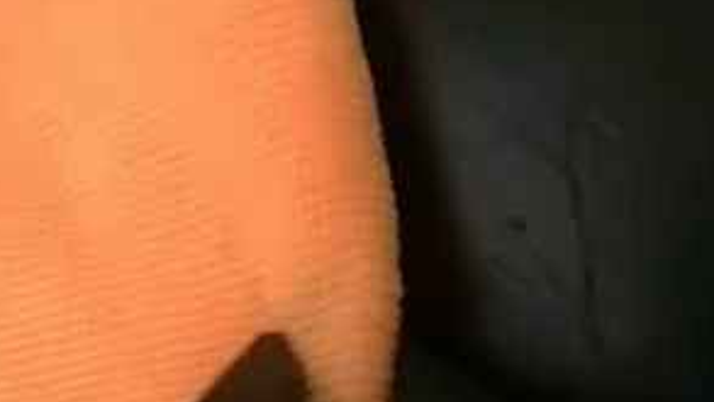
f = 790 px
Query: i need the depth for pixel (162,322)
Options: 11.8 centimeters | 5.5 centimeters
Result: 11.8 centimeters
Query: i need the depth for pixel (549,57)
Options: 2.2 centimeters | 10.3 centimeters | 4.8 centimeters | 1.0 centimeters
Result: 10.3 centimeters
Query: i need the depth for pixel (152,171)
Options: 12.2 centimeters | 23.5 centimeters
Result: 12.2 centimeters
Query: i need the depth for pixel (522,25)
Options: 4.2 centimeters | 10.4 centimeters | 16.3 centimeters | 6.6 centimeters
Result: 10.4 centimeters
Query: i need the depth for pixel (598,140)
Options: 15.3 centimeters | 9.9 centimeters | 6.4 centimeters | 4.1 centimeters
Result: 9.9 centimeters
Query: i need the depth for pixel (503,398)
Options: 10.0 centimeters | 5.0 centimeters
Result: 10.0 centimeters
